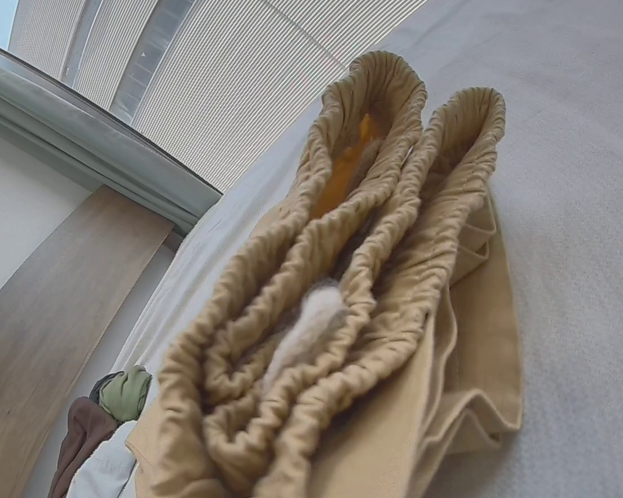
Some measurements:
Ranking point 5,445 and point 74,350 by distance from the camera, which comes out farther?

Point 74,350.

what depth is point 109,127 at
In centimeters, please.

Approximately 96.8 cm.

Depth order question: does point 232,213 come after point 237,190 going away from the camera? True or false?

False.

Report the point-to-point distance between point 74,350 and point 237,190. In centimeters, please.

Approximately 72.4 cm.

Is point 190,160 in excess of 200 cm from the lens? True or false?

False.

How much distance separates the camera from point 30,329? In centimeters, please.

Approximately 60.9 cm.

